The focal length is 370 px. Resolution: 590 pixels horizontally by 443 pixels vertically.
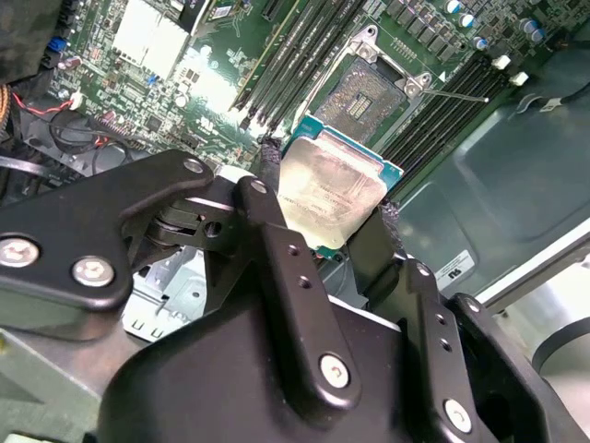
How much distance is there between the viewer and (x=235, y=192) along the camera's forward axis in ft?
0.360

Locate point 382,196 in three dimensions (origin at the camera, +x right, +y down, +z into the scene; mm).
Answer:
(35, -9, 145)

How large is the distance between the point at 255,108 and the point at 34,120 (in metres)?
0.183

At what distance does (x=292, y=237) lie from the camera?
9.1cm

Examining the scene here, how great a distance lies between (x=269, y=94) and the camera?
290mm

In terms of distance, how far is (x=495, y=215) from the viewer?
239 mm

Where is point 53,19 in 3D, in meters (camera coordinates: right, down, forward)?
(-0.161, -0.134, 0.242)

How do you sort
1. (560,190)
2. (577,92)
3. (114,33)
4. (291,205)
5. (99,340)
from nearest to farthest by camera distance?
(99,340) → (291,205) → (560,190) → (577,92) → (114,33)

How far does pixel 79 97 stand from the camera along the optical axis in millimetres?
301

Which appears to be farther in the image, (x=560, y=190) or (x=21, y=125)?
(x=21, y=125)

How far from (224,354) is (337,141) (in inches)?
3.79

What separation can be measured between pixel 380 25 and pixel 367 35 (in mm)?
11

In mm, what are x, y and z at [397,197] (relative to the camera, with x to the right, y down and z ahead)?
(97, -20, 340)

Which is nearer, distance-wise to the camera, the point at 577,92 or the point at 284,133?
the point at 577,92

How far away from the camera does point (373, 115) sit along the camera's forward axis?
0.974 feet

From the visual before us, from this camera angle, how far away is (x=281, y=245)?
0.282ft

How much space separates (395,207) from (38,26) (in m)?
0.252

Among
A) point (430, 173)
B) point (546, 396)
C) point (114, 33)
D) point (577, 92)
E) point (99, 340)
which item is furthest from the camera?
point (430, 173)

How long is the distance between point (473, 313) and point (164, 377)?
0.301 ft

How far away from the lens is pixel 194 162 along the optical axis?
10.6cm

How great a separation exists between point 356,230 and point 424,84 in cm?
18.5

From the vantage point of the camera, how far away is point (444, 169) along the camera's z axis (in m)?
0.314

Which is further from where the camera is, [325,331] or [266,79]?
[266,79]
